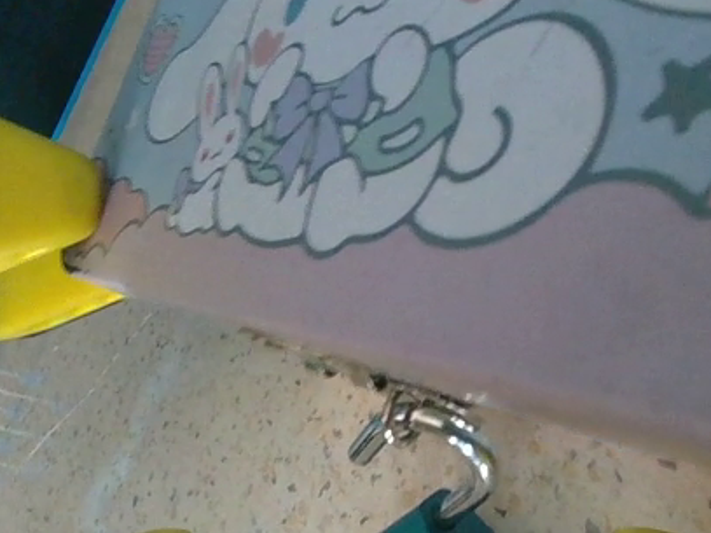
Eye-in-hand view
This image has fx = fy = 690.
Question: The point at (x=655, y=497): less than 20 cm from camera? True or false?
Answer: true

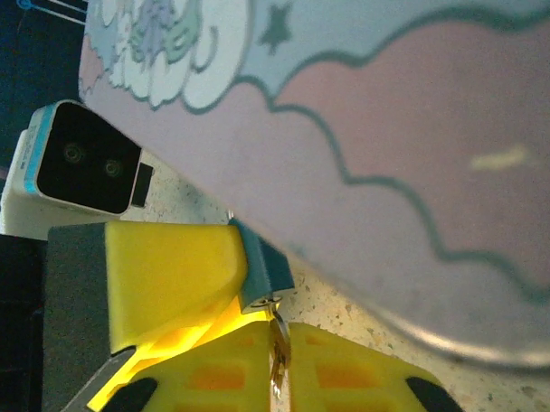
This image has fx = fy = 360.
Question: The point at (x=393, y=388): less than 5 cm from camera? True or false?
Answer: false

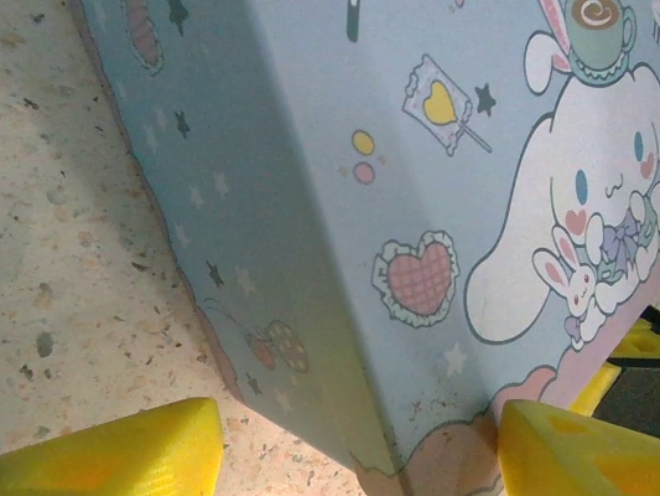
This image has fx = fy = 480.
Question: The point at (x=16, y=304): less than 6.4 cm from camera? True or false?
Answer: false

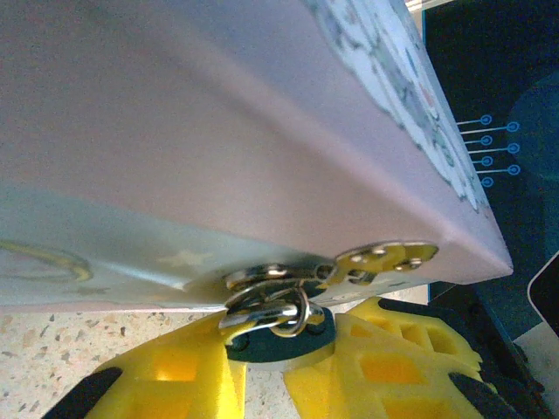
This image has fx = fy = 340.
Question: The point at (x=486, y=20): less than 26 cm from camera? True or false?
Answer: false

